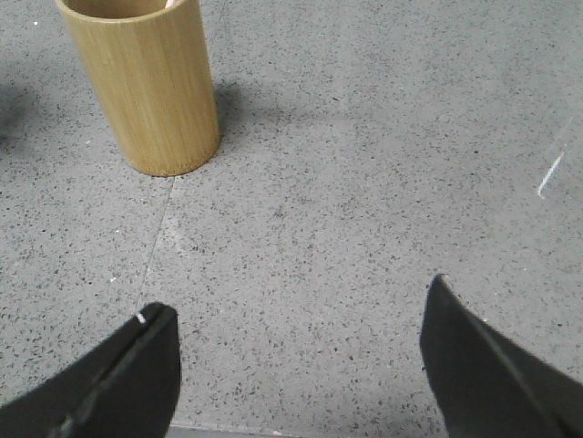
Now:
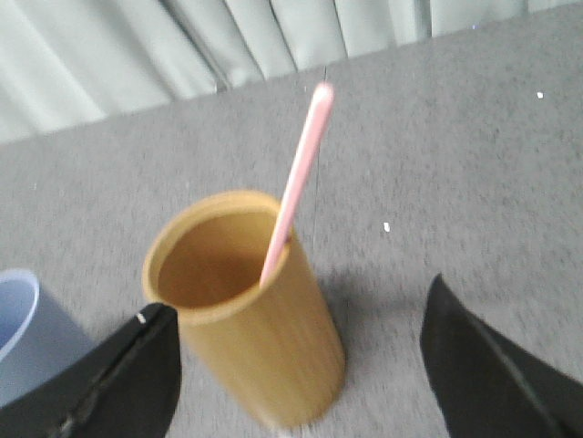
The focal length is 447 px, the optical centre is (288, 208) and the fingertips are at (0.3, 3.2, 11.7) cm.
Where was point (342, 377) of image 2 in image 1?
[214, 145]
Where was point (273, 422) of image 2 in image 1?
[149, 154]
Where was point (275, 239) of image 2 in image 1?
out of view
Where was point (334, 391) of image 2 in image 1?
[207, 152]
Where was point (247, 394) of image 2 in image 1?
[129, 112]
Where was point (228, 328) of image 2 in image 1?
[127, 36]
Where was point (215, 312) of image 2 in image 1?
[119, 20]
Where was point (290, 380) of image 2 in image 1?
[172, 119]
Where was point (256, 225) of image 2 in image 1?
out of view
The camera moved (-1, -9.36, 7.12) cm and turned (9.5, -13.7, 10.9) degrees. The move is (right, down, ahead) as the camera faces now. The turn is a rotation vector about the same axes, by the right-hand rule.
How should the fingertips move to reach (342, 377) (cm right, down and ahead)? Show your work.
Match in image 1: (214, 145)
Lens distortion: small
Without the rotation = (214, 145) rotated by (-9.5, 13.7, -10.9) degrees = (318, 224)
Shift in y = 224 - 377 = -153 px
Pixels from centre = 224 - 208 = 16 px
Depth = (focal length * move down - pixels from centre * move ahead) / shift = (447 * (-9.36) - 16 * 7.12) / (-153) = (-4183.92 - 113.92) / (-153) = -4297.84 / (-153) = 28.1 cm
Right of the camera = (x - centre x) * depth / focal length = (342 - 288) * 28.1 / 447 = 3.4 cm
Down from the camera = (y - centre y) * depth / focal length = (377 - 208) * 28.1 / 447 = 10.6 cm
Offset = (right, down, depth) - fingertips = (3.4, 10.6, 28.1) - (0.3, 3.2, 11.7) = (3.1, 7.4, 16.4) cm
Between the fingers? no
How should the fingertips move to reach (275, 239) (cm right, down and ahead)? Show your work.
Match in image 1: out of view, so can't triangulate
Estimated depth: about 20.9 cm
Right of the camera = (x - centre x) * depth / focal length = (275 - 288) * 20.9 / 447 = -0.6 cm
Down from the camera = (y - centre y) * depth / focal length = (239 - 208) * 20.9 / 447 = 1.4 cm
Offset = (right, down, depth) - fingertips = (-0.6, 1.4, 20.9) - (0.3, 3.2, 11.7) = (-0.9, -1.8, 9.2) cm
Between the fingers? no
